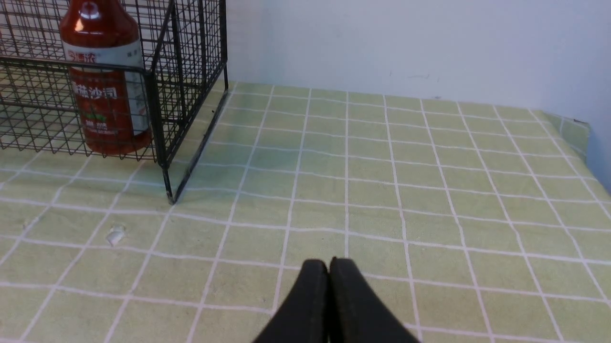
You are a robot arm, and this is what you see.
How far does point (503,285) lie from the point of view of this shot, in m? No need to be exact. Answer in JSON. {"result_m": 0.33}
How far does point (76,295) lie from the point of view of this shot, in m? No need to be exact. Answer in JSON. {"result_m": 0.29}
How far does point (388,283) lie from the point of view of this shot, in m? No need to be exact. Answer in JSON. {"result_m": 0.32}
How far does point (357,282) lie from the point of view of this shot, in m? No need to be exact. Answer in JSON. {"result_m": 0.10}
